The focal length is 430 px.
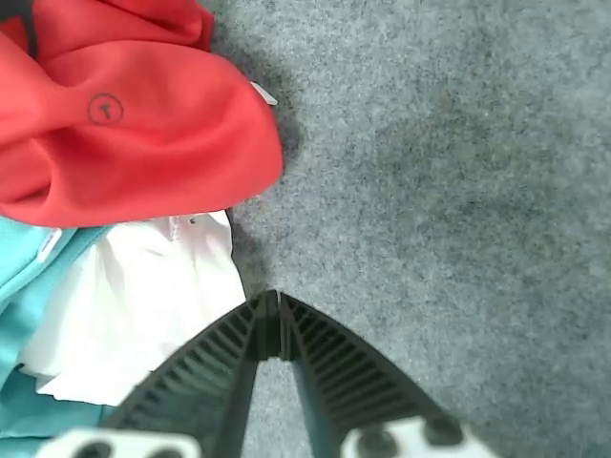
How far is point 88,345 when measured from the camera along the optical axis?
18.8cm

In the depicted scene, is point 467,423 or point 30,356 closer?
point 30,356

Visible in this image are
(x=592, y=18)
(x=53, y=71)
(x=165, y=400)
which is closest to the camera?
(x=165, y=400)

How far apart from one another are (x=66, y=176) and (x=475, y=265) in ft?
0.591

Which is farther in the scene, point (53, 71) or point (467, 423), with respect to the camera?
point (467, 423)

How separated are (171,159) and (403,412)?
0.134m

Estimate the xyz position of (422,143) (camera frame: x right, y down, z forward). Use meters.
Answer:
(0.058, -0.042, 0.211)

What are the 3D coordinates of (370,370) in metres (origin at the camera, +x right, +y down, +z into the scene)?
(0.015, 0.031, 0.094)

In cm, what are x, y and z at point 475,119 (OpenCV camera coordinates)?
(8.3, -5.3, 20.8)

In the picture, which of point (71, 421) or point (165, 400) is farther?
point (71, 421)

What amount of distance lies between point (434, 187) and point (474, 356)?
8.4 centimetres

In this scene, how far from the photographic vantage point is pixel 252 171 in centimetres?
18.7

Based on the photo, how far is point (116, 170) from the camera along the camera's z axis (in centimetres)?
16.4

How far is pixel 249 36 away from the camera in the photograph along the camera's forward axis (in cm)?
22.0

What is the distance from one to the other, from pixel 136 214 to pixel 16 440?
113 mm

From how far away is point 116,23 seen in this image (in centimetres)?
16.7

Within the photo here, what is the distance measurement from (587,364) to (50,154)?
0.806ft

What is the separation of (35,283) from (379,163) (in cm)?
16.0

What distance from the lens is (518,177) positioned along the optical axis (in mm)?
206

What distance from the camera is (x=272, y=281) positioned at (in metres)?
0.221

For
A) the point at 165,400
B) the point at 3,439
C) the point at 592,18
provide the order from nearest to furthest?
the point at 165,400, the point at 3,439, the point at 592,18

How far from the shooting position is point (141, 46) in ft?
0.542

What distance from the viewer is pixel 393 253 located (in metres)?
0.214
